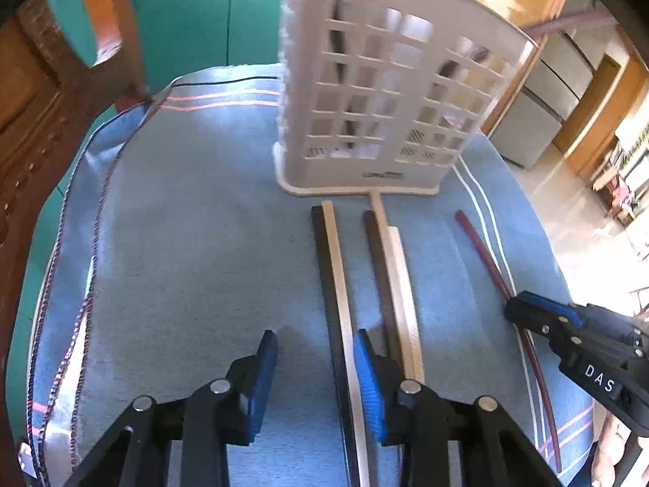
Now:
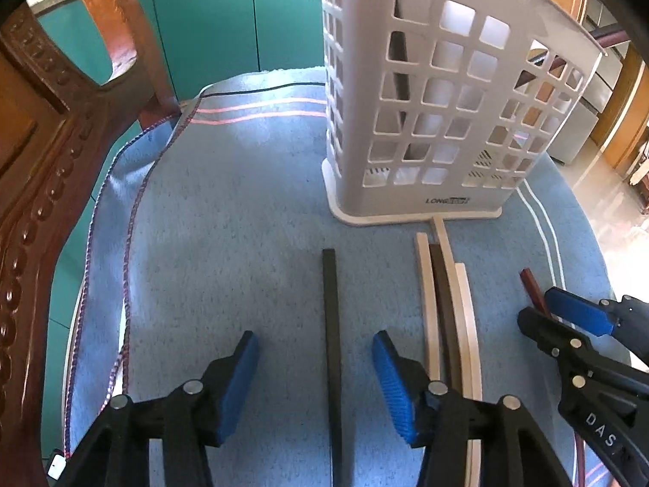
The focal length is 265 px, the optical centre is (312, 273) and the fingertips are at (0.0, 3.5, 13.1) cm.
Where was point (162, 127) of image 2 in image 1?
[135, 111]
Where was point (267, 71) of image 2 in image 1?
[233, 66]
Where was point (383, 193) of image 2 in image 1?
[323, 166]
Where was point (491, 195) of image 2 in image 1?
[426, 171]
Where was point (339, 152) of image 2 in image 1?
[286, 130]
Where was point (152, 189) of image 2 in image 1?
[124, 163]
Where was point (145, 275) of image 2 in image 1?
[111, 233]
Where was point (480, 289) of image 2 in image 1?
[415, 252]
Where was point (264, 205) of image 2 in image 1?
[219, 177]
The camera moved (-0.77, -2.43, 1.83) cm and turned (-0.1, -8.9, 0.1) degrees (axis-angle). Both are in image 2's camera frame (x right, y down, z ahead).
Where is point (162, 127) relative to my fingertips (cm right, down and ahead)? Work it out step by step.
Same point in image 1: (135, 111)
Lens distortion: too large to triangulate
Estimated depth ~ 17.5 cm
Right of the camera ~ -12.9 cm
Down from the camera ~ -12.5 cm
Offset = (right, down, depth) - fingertips = (-12.9, -12.5, 17.5) - (0.0, 3.5, 13.1) = (-12.9, -16.0, 4.4) cm
Between the fingers? no
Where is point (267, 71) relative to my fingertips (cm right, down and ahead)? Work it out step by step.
Same point in image 1: (233, 66)
Lens distortion: too large to triangulate
Estimated depth ~ 19.2 cm
Right of the camera ~ -4.2 cm
Down from the camera ~ -18.8 cm
Offset = (right, down, depth) - fingertips = (-4.2, -18.8, 19.2) - (0.0, 3.5, 13.1) = (-4.2, -22.3, 6.1) cm
Between the fingers? no
